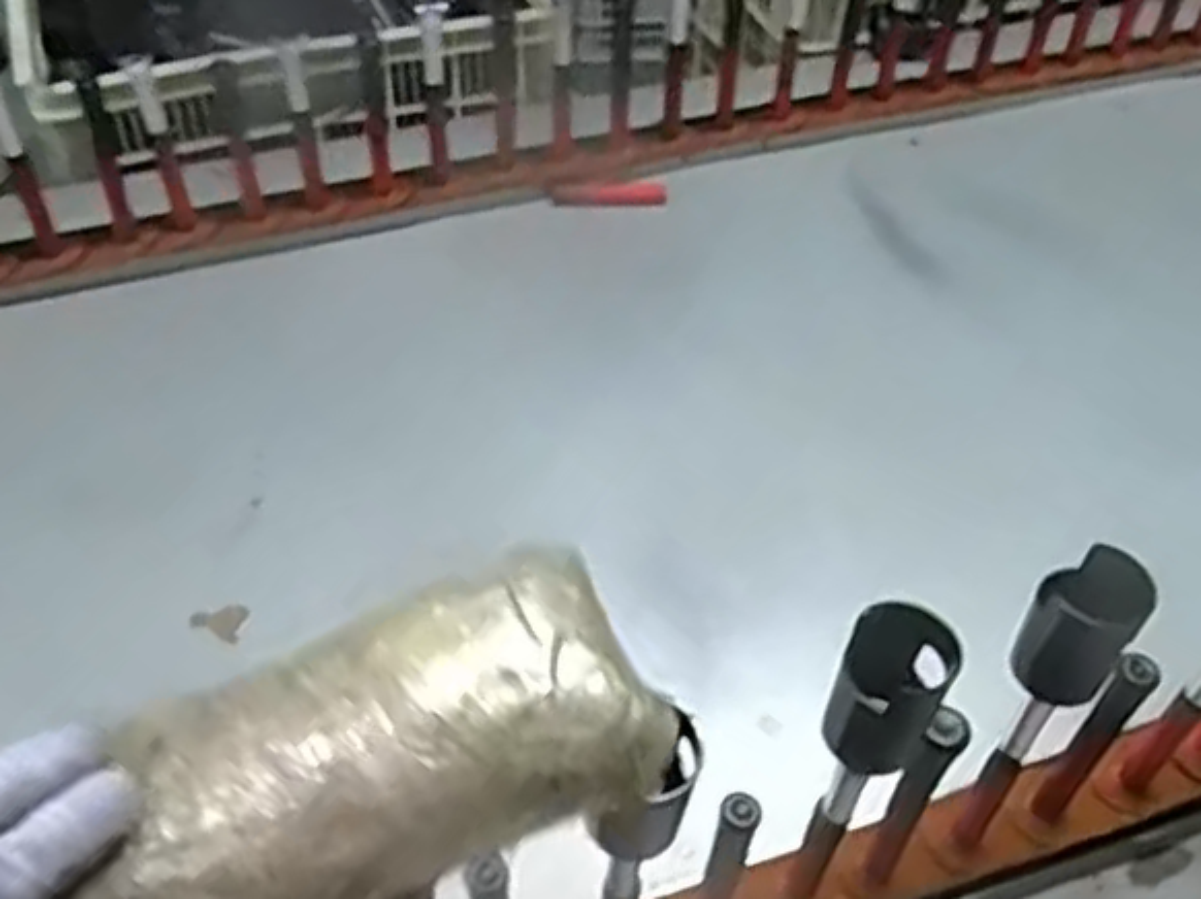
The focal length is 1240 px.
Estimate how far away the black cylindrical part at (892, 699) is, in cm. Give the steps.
Edges: (930, 611), (841, 764)
True span ≈ 7.2 cm
Span in pixels = √((930 - 841)² + (764 - 611)²) = 177 px
Distance = focal length · true span / span in pixels = 1240 · 7.2 / 177 = 50.4 cm
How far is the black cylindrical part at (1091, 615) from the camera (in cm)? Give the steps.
Edges: (1128, 553), (1028, 693)
True span ≈ 7.3 cm
Span in pixels = √((1128 - 1028)² + (693 - 553)²) = 172 px
Distance = focal length · true span / span in pixels = 1240 · 7.3 / 172 = 52.6 cm
